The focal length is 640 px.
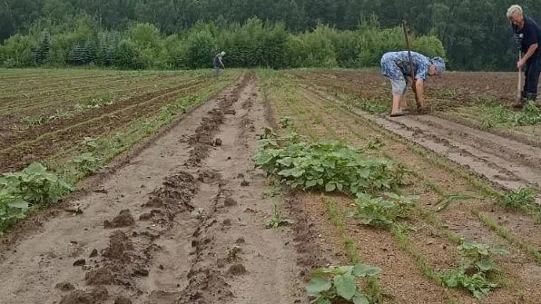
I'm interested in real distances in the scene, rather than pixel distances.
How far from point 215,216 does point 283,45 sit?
194 feet

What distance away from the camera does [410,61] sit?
13.8m

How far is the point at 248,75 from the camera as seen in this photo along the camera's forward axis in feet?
137

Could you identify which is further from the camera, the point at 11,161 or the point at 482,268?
the point at 11,161

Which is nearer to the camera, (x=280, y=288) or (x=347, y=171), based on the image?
(x=280, y=288)

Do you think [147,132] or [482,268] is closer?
[482,268]

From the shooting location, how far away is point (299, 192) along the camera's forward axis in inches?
278

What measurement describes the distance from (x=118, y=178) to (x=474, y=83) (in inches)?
1020

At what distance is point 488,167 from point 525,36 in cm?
658

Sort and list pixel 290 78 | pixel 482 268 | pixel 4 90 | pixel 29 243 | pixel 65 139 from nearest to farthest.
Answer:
pixel 482 268 < pixel 29 243 < pixel 65 139 < pixel 4 90 < pixel 290 78

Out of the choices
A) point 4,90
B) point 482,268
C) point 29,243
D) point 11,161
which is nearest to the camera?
point 482,268

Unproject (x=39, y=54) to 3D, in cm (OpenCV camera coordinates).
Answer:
(-2374, -1000, 6807)

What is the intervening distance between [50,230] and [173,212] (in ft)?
3.81

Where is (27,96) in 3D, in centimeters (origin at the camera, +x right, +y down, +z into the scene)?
(-822, -187, 2243)

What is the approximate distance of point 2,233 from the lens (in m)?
5.82

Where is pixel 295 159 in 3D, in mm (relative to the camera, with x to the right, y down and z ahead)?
(310, 90, 7746)

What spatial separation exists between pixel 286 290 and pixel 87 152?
21.8ft

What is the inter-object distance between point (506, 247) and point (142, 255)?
9.69 ft

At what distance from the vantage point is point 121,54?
207 feet

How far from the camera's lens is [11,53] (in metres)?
67.9

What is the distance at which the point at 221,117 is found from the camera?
14.9 m

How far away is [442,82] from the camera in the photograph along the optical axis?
106 ft

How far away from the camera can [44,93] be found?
78.5ft
